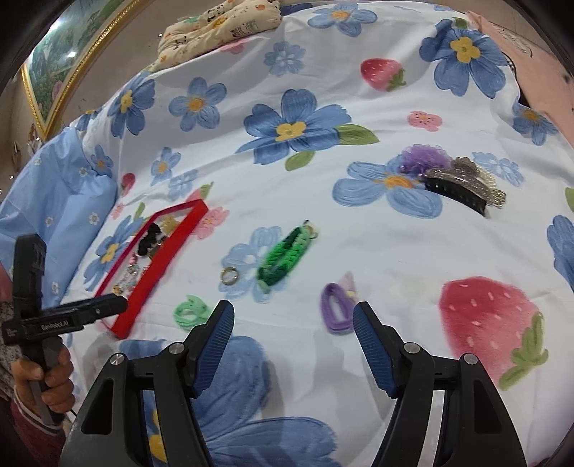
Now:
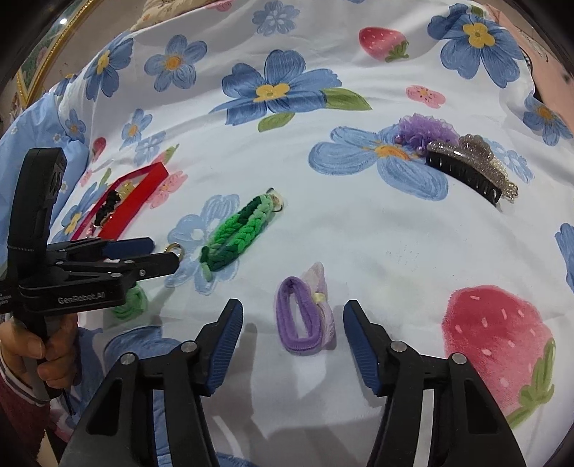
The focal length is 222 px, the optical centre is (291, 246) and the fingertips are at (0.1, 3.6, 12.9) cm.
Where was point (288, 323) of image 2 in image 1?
[330, 315]
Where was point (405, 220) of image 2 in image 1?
[409, 236]
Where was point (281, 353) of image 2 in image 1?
[327, 336]
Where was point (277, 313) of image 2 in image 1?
[322, 309]
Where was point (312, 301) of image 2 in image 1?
[347, 297]
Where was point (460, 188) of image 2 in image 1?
[451, 205]
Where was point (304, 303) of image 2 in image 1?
[341, 298]
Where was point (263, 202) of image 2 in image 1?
[302, 231]
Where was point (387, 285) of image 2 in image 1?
[399, 283]
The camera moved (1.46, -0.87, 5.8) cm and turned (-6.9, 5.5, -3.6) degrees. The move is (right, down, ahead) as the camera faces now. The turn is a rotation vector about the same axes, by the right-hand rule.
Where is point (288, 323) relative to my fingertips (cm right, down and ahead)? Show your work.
Match in image 1: (330, 315)
Lens distortion: small
Corrected for the turn = (330, 315) rotated by (6.9, -5.5, 3.6) degrees = (304, 288)
Disparity in y = 288 - 323 = -35 px
Pixels from centre = 288 - 246 = 42 px
Depth = (focal length * move down - pixels from centre * move ahead) / disparity = (222 * (-0.87) - 42 * 5.8) / (-35) = (-193.14 - 243.6) / (-35) = -436.74 / (-35) = 12.5 cm
Right of the camera: about -0.2 cm
Down from the camera: about 4.5 cm
Offset = (right, down, depth) - fingertips = (-0.2, 4.5, 12.5) - (0.1, 3.6, 12.9) = (-0.3, 0.9, -0.4) cm
Between the fingers? yes
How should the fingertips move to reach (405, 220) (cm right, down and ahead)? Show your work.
Match in image 1: (409, 236)
Lens distortion: too large to triangulate
Depth: about 14.8 cm
Right of the camera: about 8.5 cm
Down from the camera: about -2.0 cm
Offset = (right, down, depth) - fingertips = (8.5, -2.0, 14.8) - (0.1, 3.6, 12.9) = (8.4, -5.6, 1.9) cm
Between the fingers? no
